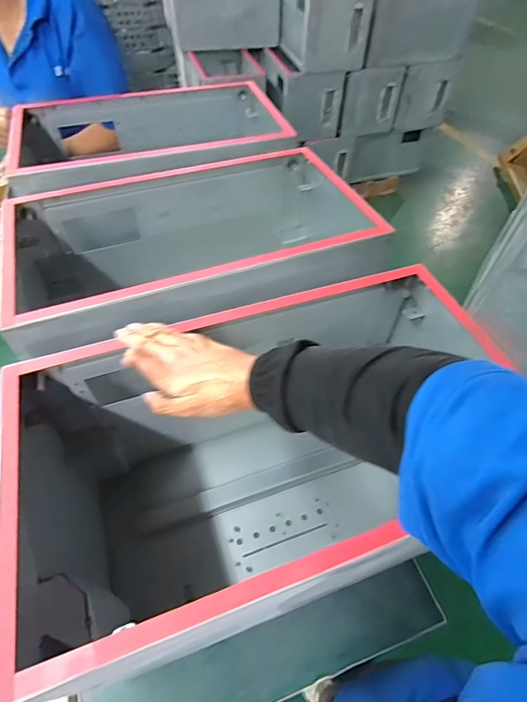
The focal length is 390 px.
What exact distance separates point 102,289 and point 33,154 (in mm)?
361

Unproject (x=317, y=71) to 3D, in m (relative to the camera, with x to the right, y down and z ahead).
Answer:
(0.243, -1.240, 1.801)

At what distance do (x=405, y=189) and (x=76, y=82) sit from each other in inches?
77.51

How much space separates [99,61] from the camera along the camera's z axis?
88.8cm

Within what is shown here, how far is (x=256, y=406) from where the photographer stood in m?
0.38

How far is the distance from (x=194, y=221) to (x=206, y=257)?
7.8cm

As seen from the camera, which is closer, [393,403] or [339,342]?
[393,403]

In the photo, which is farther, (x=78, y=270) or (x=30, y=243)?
(x=78, y=270)

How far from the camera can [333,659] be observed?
0.49 meters

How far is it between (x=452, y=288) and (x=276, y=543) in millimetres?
2129

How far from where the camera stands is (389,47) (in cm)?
180.2

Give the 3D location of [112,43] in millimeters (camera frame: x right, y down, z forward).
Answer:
(-336, -680, 908)

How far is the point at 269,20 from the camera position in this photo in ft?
6.14

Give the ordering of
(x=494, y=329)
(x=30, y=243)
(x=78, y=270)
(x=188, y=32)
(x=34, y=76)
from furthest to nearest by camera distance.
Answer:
(x=188, y=32), (x=494, y=329), (x=34, y=76), (x=78, y=270), (x=30, y=243)

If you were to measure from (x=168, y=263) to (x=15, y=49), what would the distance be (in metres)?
0.56

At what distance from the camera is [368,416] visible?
0.992 feet

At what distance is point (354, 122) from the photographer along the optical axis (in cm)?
202.2

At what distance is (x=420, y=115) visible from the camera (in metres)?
2.08

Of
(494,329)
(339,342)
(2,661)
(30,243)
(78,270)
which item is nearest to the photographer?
(2,661)

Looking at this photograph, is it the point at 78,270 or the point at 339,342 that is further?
the point at 78,270

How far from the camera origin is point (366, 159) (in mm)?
2197

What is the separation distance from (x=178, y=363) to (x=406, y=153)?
2.34 metres

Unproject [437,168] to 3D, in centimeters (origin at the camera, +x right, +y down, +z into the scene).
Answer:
(105.3, -109.9, 239.8)
